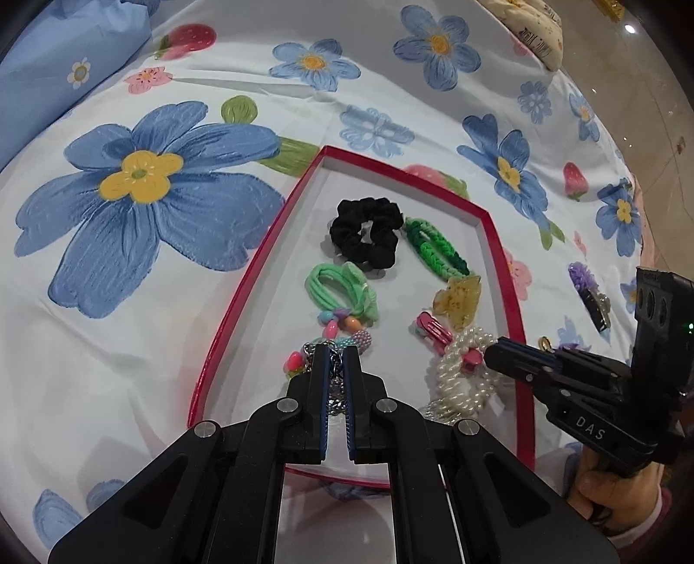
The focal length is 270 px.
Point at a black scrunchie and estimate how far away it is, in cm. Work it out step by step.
Position in the image: (352, 212)
Endpoints: (332, 223), (396, 237)
Size in the image = sqrt((396 - 332)^2 + (237 - 223)^2) = 66 px
Real size ≈ 5.4 cm
Distance from the camera = focal length * real size / size in the image = 270 * 5.4 / 66 = 22.1 cm
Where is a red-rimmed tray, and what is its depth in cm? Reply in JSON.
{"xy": [271, 314], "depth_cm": 16.2}
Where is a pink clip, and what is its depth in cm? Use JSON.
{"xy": [442, 337], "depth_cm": 18.0}
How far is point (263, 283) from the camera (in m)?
0.169
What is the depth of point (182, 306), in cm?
13.8
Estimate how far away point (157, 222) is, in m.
0.165
